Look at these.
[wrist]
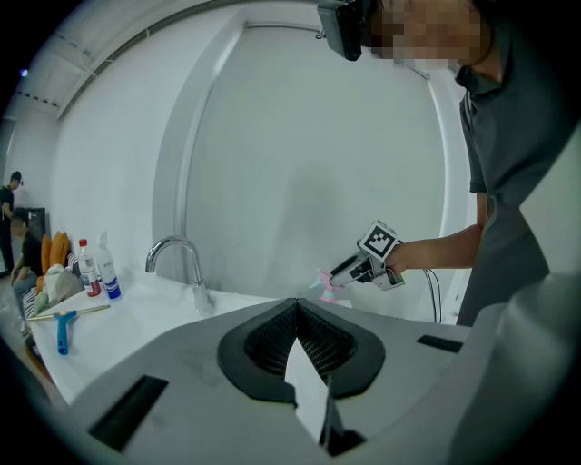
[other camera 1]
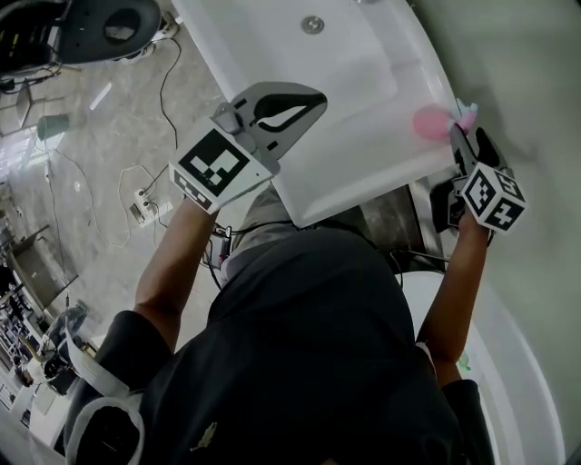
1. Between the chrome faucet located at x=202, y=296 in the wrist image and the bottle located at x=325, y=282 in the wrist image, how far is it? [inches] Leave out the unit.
14
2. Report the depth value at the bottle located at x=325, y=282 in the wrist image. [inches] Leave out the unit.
15
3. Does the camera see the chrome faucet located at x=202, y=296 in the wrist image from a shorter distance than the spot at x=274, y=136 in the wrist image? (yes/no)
Yes
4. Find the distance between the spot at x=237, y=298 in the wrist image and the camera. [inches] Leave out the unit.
17
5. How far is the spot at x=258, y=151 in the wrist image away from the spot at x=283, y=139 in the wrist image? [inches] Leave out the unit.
5
